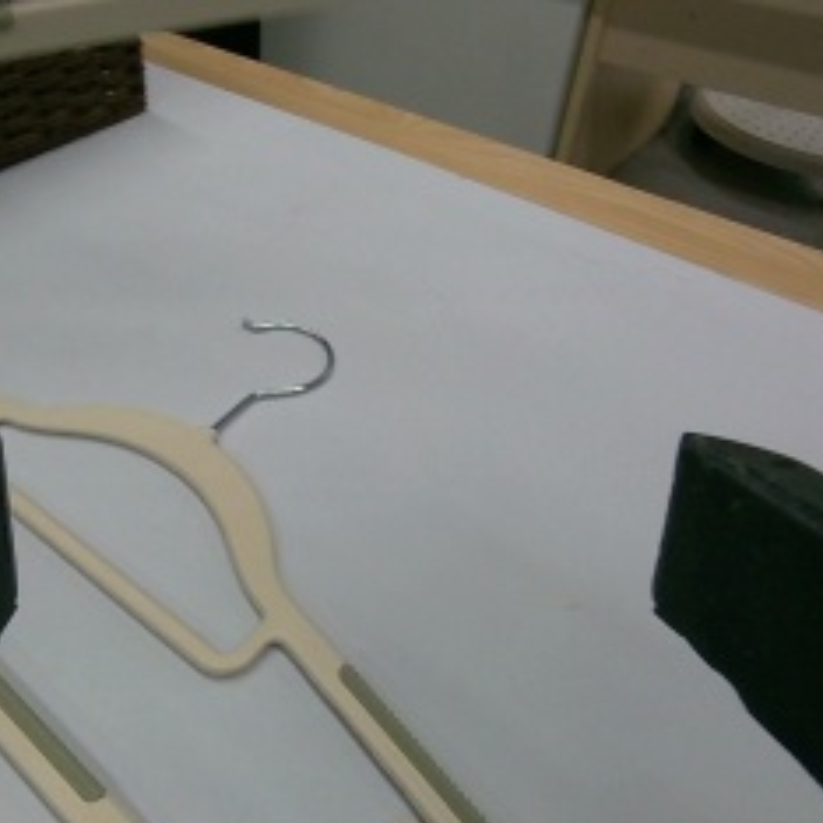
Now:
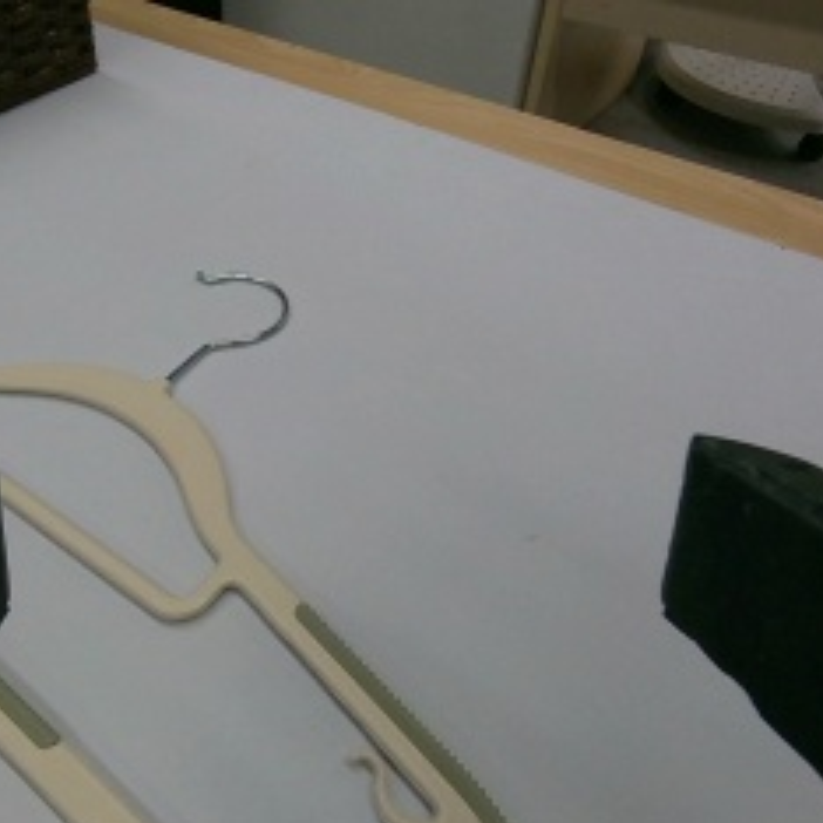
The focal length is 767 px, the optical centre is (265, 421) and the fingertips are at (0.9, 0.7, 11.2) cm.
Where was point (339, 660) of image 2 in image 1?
[383, 724]
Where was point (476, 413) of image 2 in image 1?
[517, 475]
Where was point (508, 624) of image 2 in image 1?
[549, 695]
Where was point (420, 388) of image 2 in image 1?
[462, 447]
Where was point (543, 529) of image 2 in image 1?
[582, 597]
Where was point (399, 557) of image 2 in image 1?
[441, 620]
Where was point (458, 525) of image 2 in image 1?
[500, 591]
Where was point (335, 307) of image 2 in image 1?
[379, 362]
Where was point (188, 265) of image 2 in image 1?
[234, 313]
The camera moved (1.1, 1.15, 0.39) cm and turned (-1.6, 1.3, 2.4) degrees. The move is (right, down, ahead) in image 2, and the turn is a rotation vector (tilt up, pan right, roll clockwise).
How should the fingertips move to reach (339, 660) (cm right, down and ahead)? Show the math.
Same point in image 1: (383, 724)
Lens distortion: small
With the camera's turn undone = (383, 724) rotated by (1.6, -1.3, -2.4) degrees = (376, 694)
Disparity in x = 376 − 339 = 37 px
Pixels from centre = 376 − 265 = 111 px
Depth = (focal length × move right − pixels from centre × move ahead) ÷ disparity = (767 × 1.1 − 111 × 0.39) ÷ 37 = (843.7 − 43.29) ÷ 37 = 800.41 ÷ 37 = 21.6 cm
Right of the camera = (x − centre x) × depth ÷ focal length = (339 − 265) × 21.6 ÷ 767 = 2.1 cm
Down from the camera = (y − centre y) × depth ÷ focal length = (660 − 421) × 21.6 ÷ 767 = 6.7 cm
From the fingertips = (right, down, depth) − fingertips = (2.1, 6.7, 21.6) − (0.9, 0.7, 11.2) = (1.2, 6.0, 10.4) cm
Would the fingertips close on that exact spot? no
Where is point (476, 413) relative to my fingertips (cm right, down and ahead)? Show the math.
Same point in image 1: (517, 475)
Lens distortion: small
With the camera's turn undone = (517, 475) rotated by (1.6, -1.3, -2.4) degrees = (499, 443)
Disparity in y = 443 − 413 = 30 px
Pixels from centre = 443 − 421 = 22 px
Depth = (focal length × move down − pixels from centre × move ahead) ÷ disparity = (767 × 1.15 − 22 × 0.39) ÷ 30 = (882.05 − 8.58) ÷ 30 = 873.47 ÷ 30 = 29.1 cm
Right of the camera = (x − centre x) × depth ÷ focal length = (476 − 265) × 29.1 ÷ 767 = 8.0 cm
Down from the camera = (y − centre y) × depth ÷ focal length = (413 − 421) × 29.1 ÷ 767 = -0.3 cm
From the fingertips = (right, down, depth) − fingertips = (8.0, -0.3, 29.1) − (0.9, 0.7, 11.2) = (7.1, -1.0, 17.9) cm
Would the fingertips close on that exact spot? no
